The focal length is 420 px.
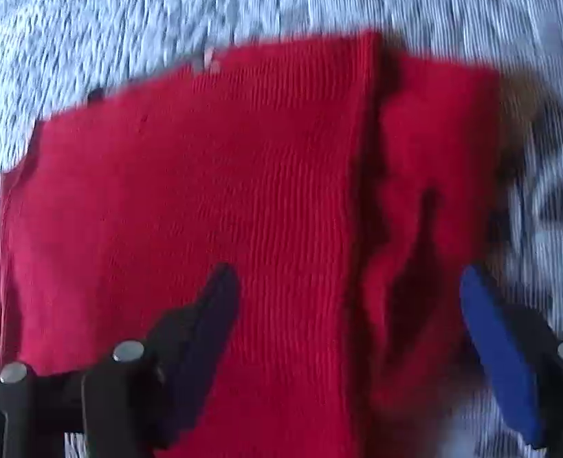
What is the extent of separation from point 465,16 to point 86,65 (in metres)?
0.407

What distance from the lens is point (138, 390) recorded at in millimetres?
80

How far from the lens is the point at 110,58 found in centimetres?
39.5

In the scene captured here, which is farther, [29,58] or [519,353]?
[29,58]

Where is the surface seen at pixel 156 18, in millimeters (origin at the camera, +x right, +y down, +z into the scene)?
(-128, -196, 361)

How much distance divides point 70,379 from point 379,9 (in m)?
0.235

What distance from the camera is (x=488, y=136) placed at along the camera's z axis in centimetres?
17.4

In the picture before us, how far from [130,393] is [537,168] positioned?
0.178 m

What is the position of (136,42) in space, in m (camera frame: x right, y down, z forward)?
(-0.149, -0.175, 0.372)

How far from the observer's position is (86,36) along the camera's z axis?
0.443 m

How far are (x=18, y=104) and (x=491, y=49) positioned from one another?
0.596 m

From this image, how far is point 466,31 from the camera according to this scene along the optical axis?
0.618 ft

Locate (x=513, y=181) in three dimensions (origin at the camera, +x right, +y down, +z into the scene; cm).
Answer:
(10.4, -2.0, 17.0)

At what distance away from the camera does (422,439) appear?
0.181 meters

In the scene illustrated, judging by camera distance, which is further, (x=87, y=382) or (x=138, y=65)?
(x=138, y=65)

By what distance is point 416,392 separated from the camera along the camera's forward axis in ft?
0.598

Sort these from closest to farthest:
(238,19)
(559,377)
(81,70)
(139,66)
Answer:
1. (559,377)
2. (238,19)
3. (139,66)
4. (81,70)

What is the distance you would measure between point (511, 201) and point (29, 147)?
468 millimetres

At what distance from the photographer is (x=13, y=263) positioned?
0.384m

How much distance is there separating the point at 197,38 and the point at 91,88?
0.162 metres

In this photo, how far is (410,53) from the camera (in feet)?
0.665

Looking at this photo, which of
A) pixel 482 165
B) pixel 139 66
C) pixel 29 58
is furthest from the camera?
pixel 29 58

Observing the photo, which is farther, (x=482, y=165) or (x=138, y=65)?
(x=138, y=65)
